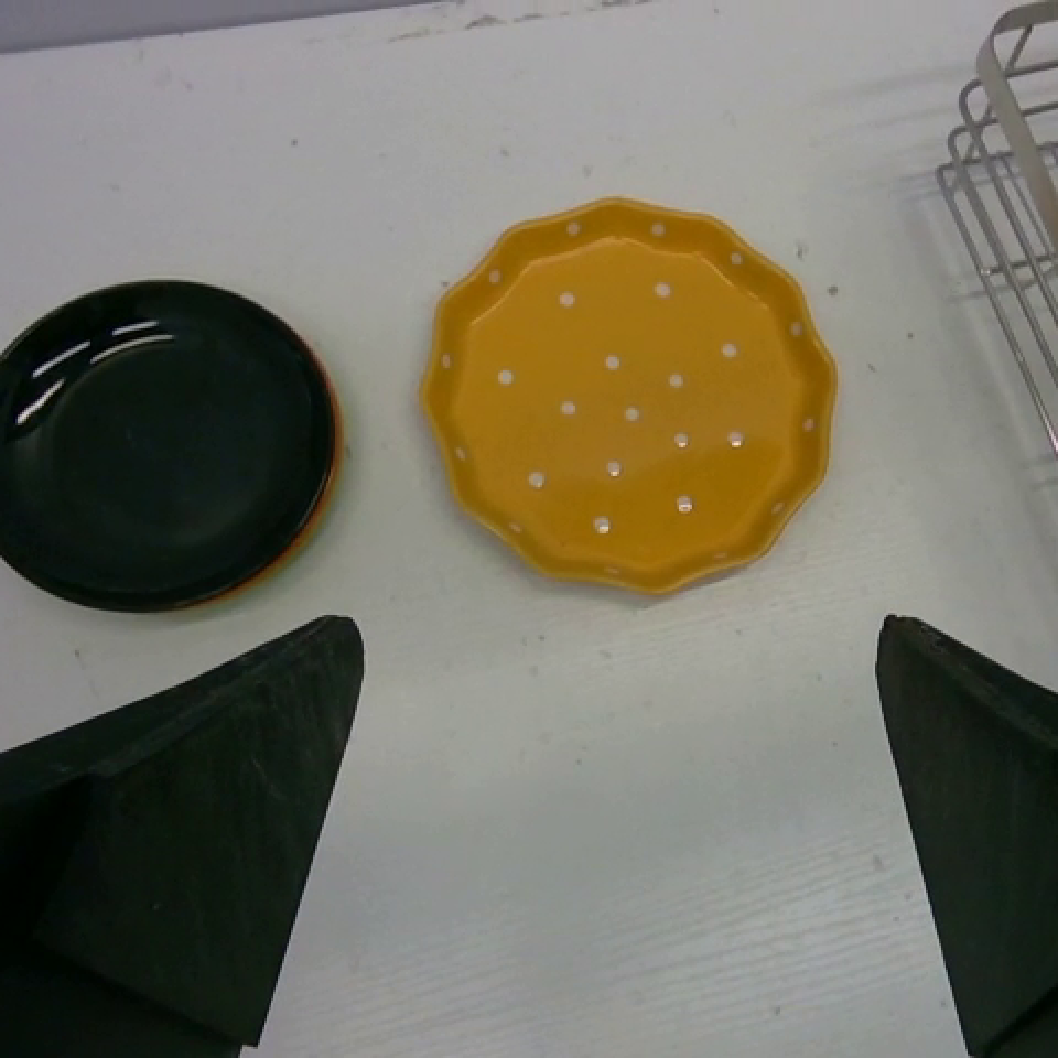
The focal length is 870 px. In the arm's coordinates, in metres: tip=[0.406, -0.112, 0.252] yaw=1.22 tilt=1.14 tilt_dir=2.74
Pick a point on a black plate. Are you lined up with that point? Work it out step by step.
Black plate: at (150, 441)
Where the gripper would land, going straight down: (577, 717)
Gap right in the image ≈ -0.191 m
Gap up in the image ≈ 0.117 m
Image right, in the arm's axes = (cos(yaw), sin(yaw)) = (cos(1.22), sin(1.22)) = (0.344, 0.939)
Image up, in the arm's axes = (-sin(yaw), cos(yaw)) = (-0.939, 0.344)
Move = gap right × image right + gap up × image up = -0.191 × (0.344, 0.939) + 0.117 × (-0.939, 0.344) = (-0.176, -0.139) m
Goal = tip + move = (0.406, -0.112) + (-0.176, -0.139) = (0.230, -0.251) m
Distance to move = √((-0.176)² + (-0.139)²) = 0.224 m
Lined up (within 0.02 m)? 0.224 ≥ 0.02, so no
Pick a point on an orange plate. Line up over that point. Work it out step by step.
Orange plate: at (631, 375)
Where the gripper would land, going straight down: (577, 717)
Gap right in the image ≈ 0.023 m
Gap up in the image ≈ 0.161 m
Image right, in the arm's axes = (cos(yaw), sin(yaw)) = (cos(1.22), sin(1.22)) = (0.344, 0.939)
Image up, in the arm's axes = (-sin(yaw), cos(yaw)) = (-0.939, 0.344)
Move = gap right × image right + gap up × image up = 0.023 × (0.344, 0.939) + 0.161 × (-0.939, 0.344) = (-0.143, 0.077) m
Goal = tip + move = (0.406, -0.112) + (-0.143, 0.077) = (0.263, -0.035) m
Distance to move = √((-0.143)² + 0.077²) = 0.162 m
Lined up before the move (within 0.02 m)? 0.162 ≥ 0.02, so no
